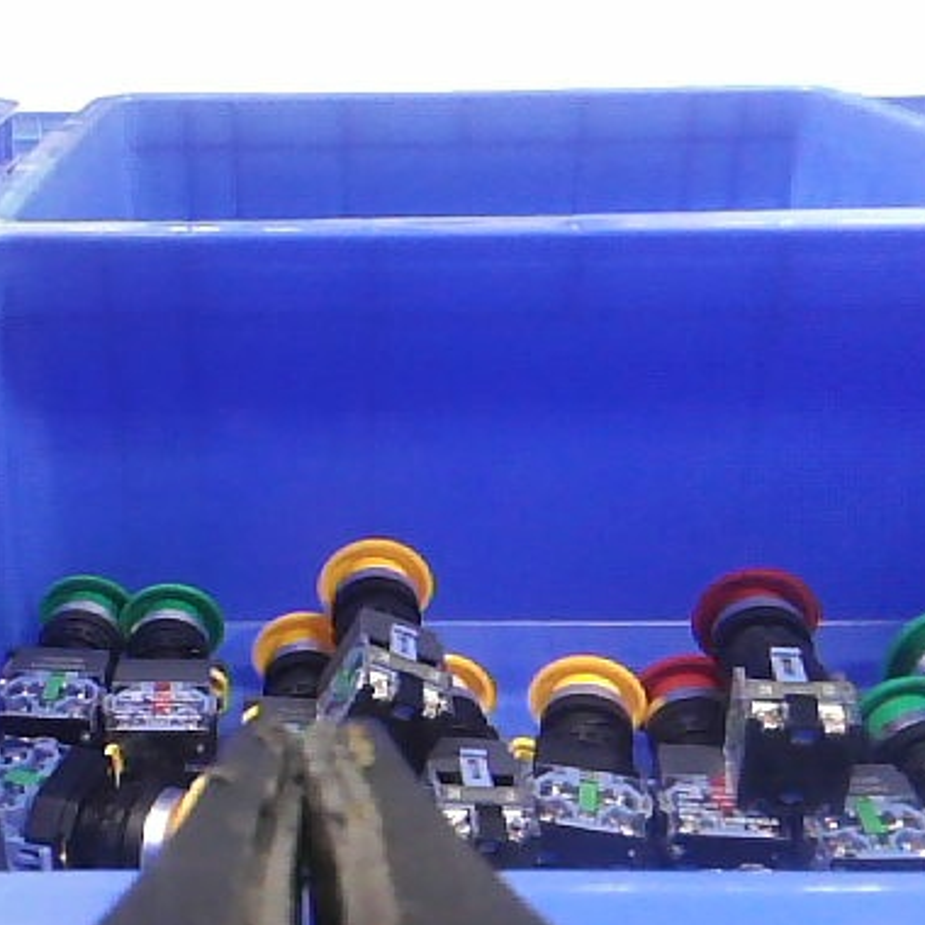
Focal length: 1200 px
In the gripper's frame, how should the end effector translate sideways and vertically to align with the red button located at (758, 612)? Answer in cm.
14.7 centimeters to the right, then 8.3 centimeters down
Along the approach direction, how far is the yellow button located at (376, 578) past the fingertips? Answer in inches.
approximately 10.7 inches
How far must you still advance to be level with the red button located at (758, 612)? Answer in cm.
approximately 24.6 centimeters
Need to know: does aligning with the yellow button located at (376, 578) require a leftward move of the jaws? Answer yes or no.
no
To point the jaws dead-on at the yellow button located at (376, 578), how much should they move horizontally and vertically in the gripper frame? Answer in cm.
3.0 centimeters to the right, then 8.2 centimeters down
